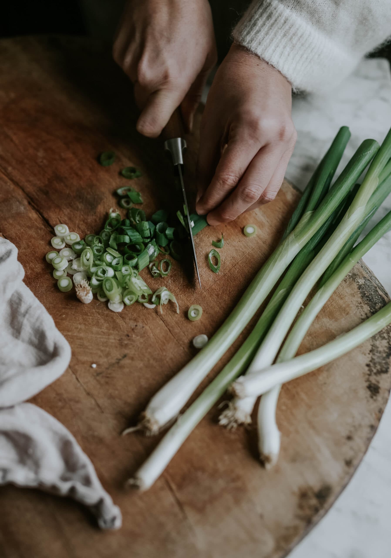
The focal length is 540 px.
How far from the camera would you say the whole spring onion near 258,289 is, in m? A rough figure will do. 0.39 metres
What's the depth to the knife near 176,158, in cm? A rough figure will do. 42 centimetres
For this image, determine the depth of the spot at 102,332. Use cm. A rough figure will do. 39 centimetres
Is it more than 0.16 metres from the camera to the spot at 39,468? yes
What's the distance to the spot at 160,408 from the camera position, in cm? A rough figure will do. 34 centimetres
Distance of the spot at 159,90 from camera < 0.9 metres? yes
